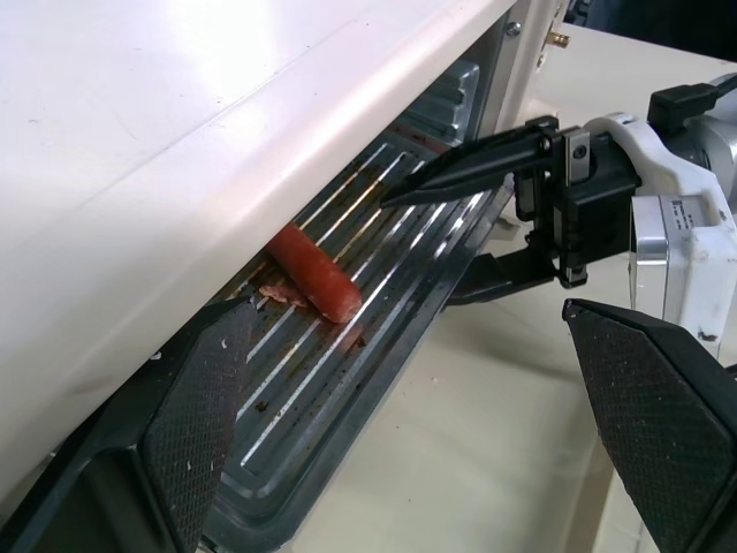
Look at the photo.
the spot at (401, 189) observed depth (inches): 8
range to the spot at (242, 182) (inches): 3
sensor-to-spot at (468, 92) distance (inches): 10
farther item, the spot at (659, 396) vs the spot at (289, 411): spot at (289, 411)
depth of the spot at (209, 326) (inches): 3
